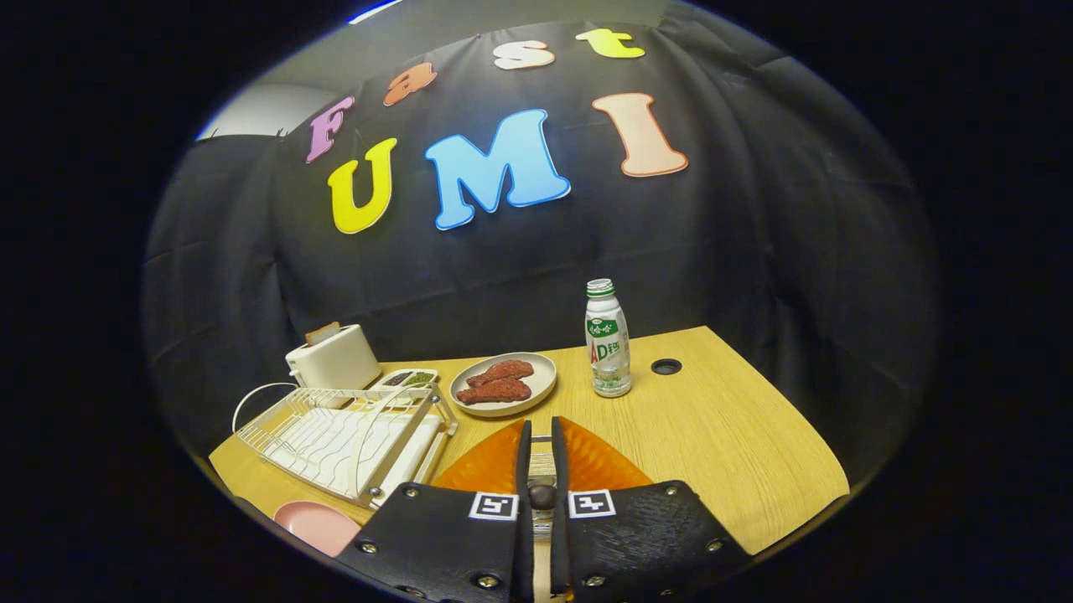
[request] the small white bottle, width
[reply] roughly 58mm
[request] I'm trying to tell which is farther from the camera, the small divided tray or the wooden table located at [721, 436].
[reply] the small divided tray
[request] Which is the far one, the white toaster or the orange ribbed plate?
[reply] the white toaster
